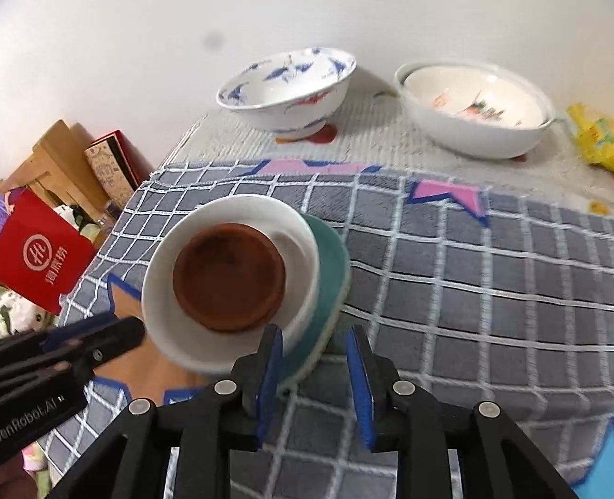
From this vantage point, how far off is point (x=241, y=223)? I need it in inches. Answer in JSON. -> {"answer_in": 7.7}
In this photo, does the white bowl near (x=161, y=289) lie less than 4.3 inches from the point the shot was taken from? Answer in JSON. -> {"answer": false}
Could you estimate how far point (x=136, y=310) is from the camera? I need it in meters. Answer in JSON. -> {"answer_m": 0.238}
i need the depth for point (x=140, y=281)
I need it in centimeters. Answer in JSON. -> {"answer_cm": 25.2}
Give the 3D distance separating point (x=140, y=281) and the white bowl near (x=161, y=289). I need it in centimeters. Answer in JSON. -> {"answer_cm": 10.4}
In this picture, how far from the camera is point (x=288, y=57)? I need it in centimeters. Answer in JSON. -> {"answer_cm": 35.9}
